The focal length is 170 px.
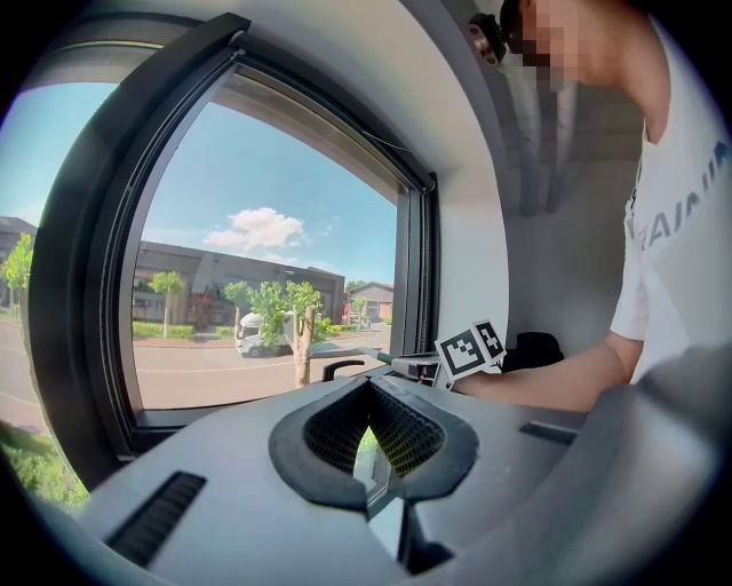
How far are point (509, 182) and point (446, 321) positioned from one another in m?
1.124

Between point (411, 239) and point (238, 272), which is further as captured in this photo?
point (411, 239)

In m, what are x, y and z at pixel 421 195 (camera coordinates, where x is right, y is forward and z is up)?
(0.236, 0.689, 0.427)

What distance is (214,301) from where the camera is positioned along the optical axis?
11.47 inches

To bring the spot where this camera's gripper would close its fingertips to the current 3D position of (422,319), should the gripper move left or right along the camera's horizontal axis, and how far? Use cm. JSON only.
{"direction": "right", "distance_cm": 20.6}

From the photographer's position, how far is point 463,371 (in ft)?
0.690

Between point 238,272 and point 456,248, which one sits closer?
point 238,272

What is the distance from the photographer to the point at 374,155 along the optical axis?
52.0 cm

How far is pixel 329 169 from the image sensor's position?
0.477 m

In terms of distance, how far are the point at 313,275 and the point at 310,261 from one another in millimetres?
39

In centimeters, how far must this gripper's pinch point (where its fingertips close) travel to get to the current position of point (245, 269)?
37.7

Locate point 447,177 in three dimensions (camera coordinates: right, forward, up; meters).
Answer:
(0.368, 0.672, 0.525)

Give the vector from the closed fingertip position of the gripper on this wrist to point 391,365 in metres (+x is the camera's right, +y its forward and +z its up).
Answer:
(0.041, 0.226, -0.097)

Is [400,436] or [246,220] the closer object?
[400,436]

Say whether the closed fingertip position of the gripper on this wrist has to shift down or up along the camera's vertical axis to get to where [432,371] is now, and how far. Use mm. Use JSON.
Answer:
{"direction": "down", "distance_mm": 77}

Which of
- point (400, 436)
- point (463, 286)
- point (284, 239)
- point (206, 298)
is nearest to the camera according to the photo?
point (400, 436)

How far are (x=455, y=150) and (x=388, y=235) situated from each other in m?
0.463

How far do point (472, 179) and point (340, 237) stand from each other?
62.1 cm

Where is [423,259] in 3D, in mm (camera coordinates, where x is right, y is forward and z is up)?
(226, 674, 132)

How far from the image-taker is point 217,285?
11.67 inches

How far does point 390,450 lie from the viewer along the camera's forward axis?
7.9cm

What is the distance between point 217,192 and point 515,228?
1947 mm

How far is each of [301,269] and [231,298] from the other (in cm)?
18.3

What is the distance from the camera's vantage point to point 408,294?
0.698 metres

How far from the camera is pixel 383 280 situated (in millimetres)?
683

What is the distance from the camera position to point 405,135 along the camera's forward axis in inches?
20.39

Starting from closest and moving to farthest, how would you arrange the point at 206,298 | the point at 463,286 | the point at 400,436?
the point at 400,436 → the point at 206,298 → the point at 463,286
